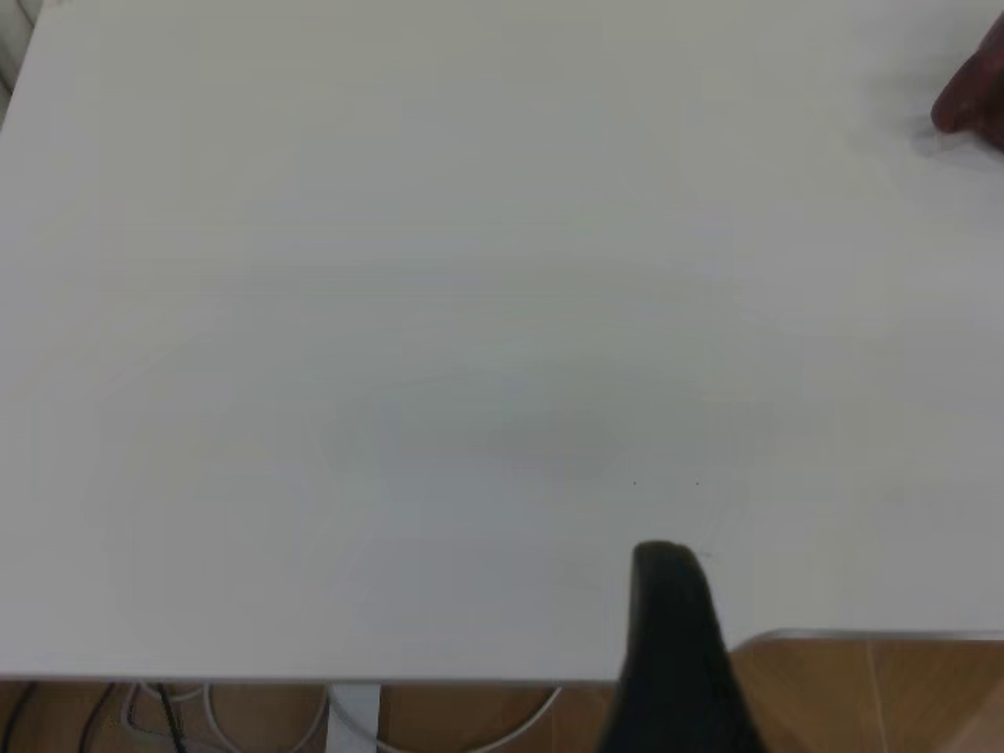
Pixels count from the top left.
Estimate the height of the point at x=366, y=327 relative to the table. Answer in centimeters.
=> 0.0
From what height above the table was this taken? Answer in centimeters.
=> 45.4
